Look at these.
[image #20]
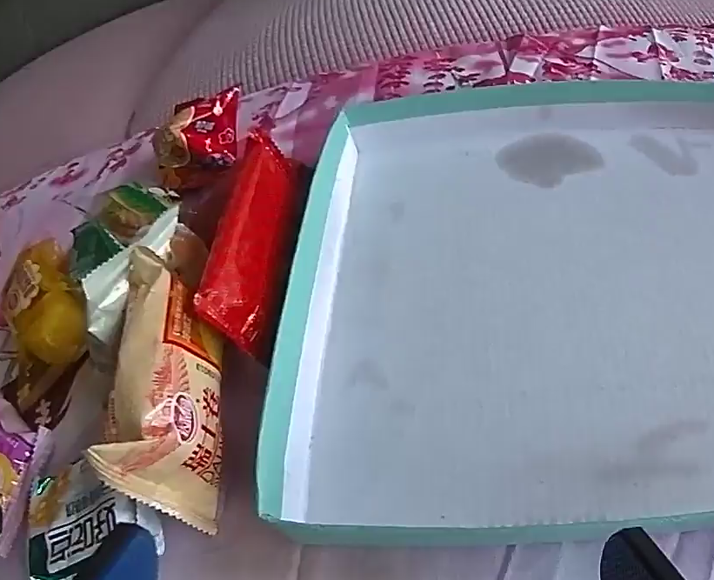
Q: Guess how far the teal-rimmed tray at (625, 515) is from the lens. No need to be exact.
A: About 0.15 meters
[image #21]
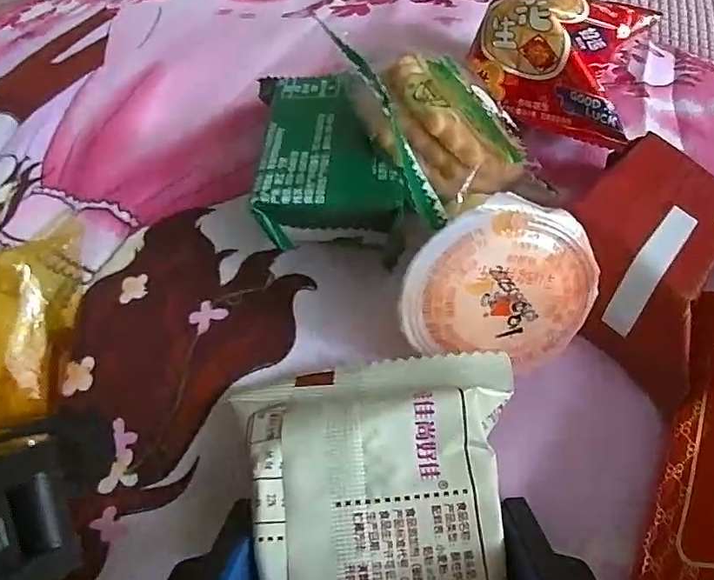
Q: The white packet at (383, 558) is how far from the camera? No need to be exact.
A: About 0.09 meters
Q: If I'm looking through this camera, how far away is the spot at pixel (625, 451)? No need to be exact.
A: About 0.12 meters
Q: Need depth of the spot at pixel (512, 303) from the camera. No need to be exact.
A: About 0.12 meters
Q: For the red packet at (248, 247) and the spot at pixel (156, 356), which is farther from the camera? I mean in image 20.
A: The red packet at (248, 247)
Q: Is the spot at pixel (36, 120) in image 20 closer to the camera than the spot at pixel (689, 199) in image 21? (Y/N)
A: N
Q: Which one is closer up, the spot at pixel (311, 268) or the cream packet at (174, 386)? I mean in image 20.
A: The cream packet at (174, 386)
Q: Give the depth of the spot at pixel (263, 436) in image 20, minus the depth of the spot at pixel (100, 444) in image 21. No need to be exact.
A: 0.05 meters
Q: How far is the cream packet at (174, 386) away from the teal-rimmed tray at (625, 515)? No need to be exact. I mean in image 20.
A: About 0.16 meters
